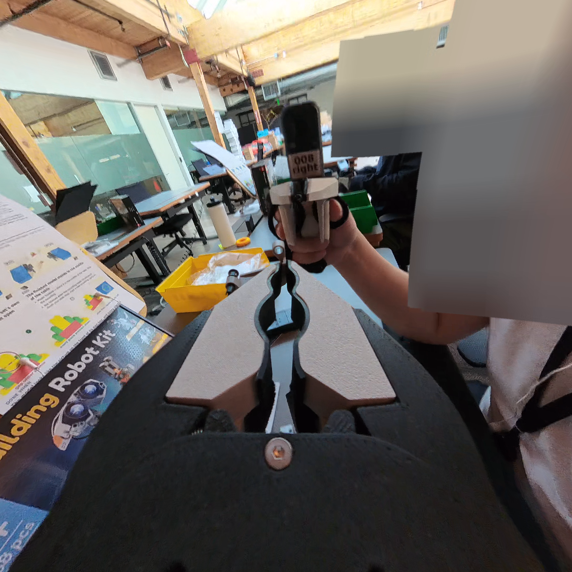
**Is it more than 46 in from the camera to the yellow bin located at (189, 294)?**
no

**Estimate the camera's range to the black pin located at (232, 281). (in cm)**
about 14.9 cm

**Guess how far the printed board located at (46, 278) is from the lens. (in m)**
about 0.419 m

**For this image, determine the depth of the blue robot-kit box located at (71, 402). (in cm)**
about 30.6 cm

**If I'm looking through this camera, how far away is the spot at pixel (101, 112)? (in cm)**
about 462.7 cm

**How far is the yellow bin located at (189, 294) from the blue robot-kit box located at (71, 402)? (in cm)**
about 41.3 cm

